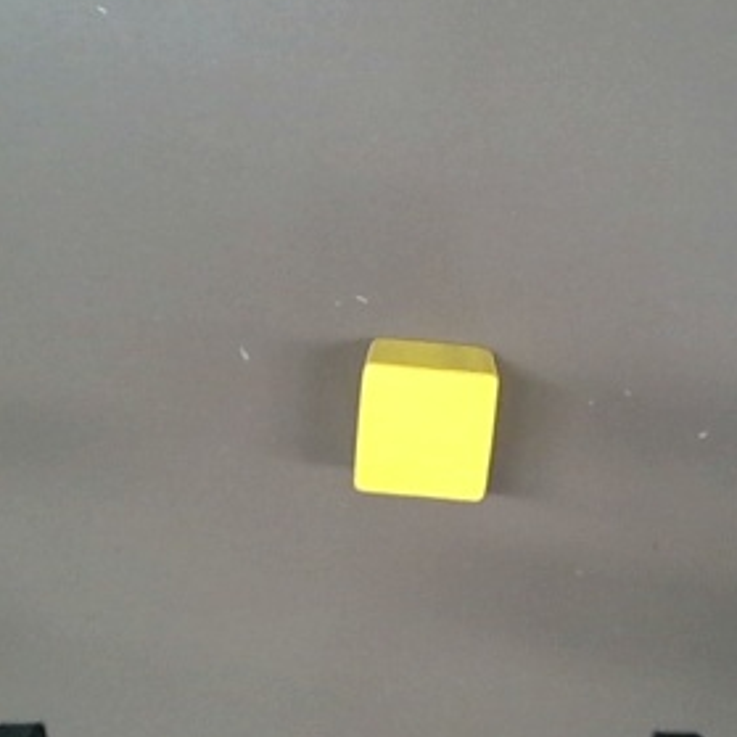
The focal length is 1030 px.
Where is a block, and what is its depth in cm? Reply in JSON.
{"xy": [426, 421], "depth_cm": 37.5}
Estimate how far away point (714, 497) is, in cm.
43.1
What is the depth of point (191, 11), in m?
0.39
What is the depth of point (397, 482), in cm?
38.1
